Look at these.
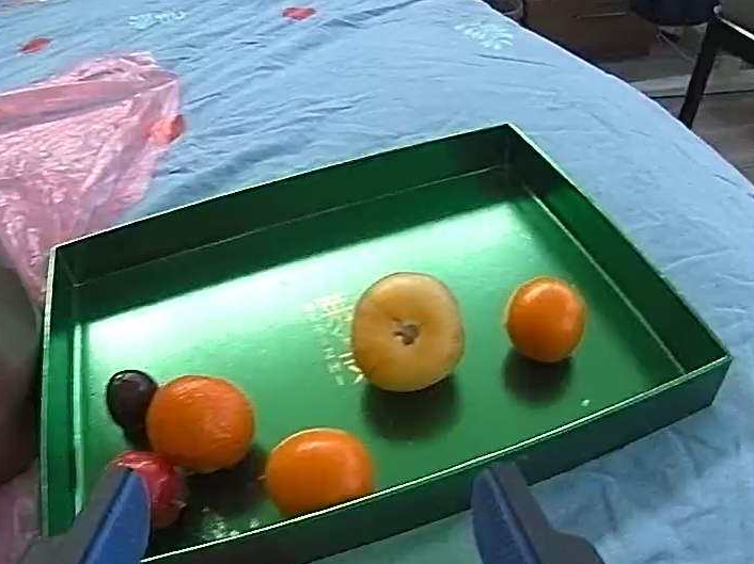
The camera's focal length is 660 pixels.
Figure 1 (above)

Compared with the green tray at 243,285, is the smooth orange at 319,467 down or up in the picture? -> down
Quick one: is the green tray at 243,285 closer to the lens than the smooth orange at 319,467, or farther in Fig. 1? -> farther
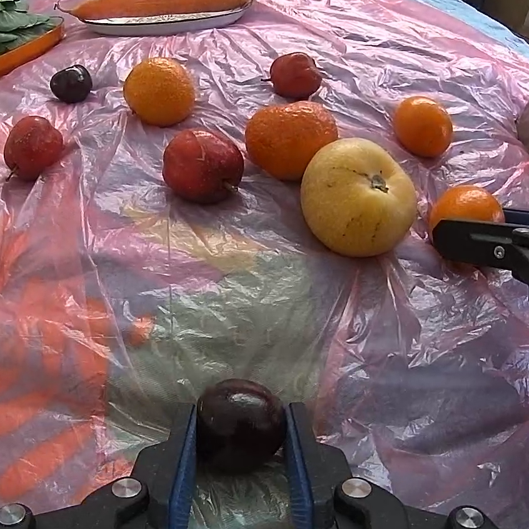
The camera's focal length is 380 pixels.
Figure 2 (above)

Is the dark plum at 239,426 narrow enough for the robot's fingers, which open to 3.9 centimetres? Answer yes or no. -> yes
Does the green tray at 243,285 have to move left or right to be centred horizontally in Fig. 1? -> right
